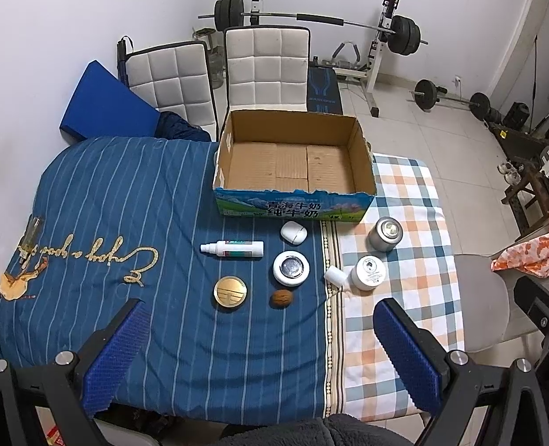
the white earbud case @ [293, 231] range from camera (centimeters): 59.5
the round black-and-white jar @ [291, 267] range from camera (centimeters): 54.8
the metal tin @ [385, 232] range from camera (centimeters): 57.1
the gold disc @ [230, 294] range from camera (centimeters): 51.4
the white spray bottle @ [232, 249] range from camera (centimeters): 56.1
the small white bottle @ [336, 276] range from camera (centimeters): 53.9
